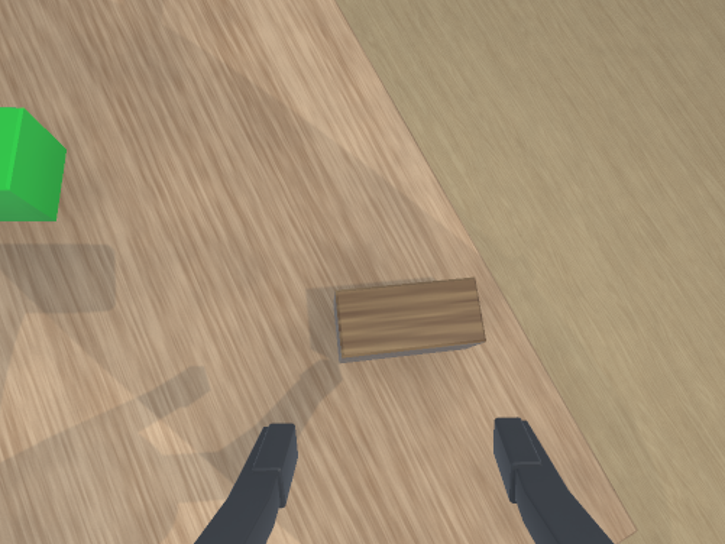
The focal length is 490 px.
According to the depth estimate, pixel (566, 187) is 130.9 centimeters from the camera.
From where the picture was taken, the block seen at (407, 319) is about 25.3 centimeters away.
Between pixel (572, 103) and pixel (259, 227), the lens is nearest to pixel (259, 227).
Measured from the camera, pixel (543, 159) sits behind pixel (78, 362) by 104.9 centimeters.
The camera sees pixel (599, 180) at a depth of 132.2 centimeters.
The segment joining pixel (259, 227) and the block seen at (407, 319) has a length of 11.3 centimeters.
